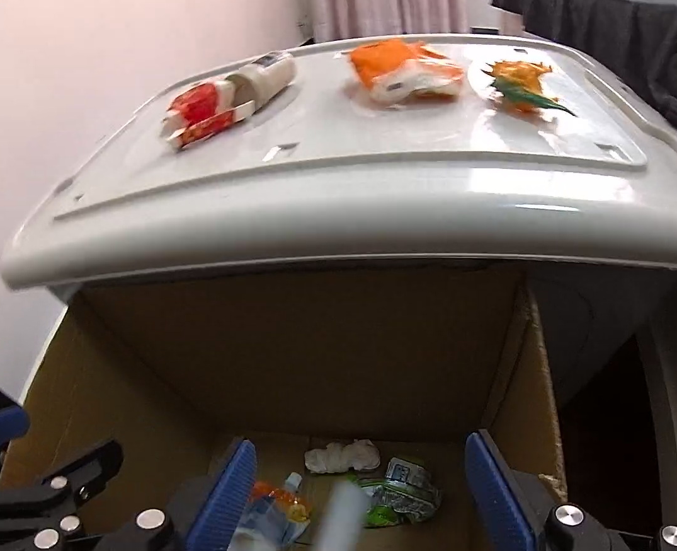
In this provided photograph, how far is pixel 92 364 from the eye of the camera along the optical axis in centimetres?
29.9

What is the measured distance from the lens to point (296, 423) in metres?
0.426

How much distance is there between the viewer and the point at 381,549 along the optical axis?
0.342m

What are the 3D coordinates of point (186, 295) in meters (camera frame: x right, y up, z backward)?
(-0.110, -0.012, -0.266)

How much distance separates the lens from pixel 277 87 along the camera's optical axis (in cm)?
36.5

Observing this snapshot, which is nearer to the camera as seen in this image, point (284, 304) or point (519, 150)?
point (519, 150)

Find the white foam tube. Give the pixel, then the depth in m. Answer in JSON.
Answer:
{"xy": [329, 550], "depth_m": 0.350}

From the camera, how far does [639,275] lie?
203 millimetres

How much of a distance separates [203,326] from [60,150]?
0.651m

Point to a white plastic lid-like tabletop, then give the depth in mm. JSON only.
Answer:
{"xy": [388, 203], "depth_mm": 183}

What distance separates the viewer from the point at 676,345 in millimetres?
283

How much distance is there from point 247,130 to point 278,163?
9.8 cm

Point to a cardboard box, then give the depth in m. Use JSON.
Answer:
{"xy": [129, 405], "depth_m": 0.339}

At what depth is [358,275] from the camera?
0.740 feet

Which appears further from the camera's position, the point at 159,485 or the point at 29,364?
the point at 29,364

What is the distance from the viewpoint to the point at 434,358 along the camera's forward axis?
0.922 ft

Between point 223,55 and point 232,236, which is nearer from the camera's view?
point 232,236

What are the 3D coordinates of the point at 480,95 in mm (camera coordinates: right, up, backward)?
(117, 160, -293)

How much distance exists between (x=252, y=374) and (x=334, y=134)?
220 mm

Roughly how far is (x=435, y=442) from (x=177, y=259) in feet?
1.157
